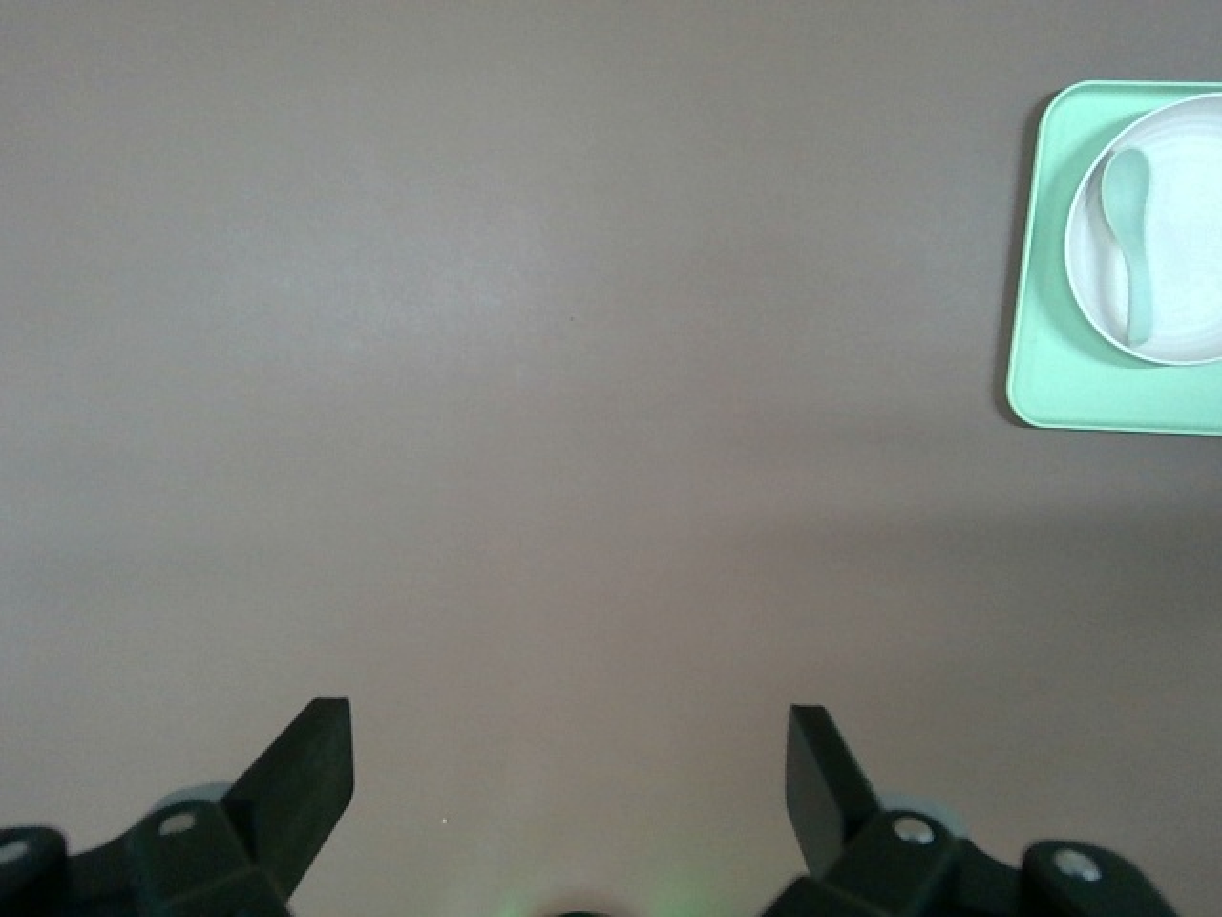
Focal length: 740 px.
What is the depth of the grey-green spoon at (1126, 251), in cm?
57.6
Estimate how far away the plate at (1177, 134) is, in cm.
56.8
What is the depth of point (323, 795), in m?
0.14
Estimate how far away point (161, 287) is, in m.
0.63
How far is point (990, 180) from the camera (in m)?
0.59
